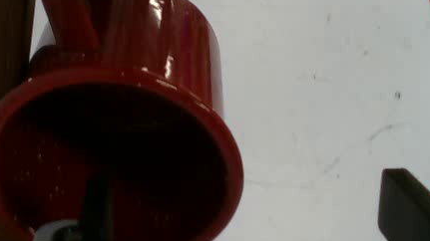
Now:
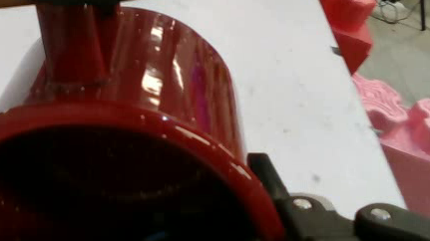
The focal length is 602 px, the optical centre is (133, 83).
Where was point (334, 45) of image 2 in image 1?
out of view
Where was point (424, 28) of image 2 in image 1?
out of view
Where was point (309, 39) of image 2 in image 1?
out of view
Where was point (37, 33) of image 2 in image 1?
out of view
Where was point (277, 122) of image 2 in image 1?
[357, 46]
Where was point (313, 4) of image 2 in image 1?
out of view
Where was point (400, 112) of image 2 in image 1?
out of view
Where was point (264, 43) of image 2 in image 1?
out of view
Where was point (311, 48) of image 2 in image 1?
out of view
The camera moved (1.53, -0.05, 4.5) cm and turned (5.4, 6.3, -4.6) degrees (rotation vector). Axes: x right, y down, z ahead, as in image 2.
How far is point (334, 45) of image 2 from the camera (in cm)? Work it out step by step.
In image 1: out of view, so can't triangulate
Depth by eye ≈ 61.1 cm
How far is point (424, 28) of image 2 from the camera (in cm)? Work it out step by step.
In image 1: out of view, so can't triangulate
Depth by eye ≈ 237.2 cm
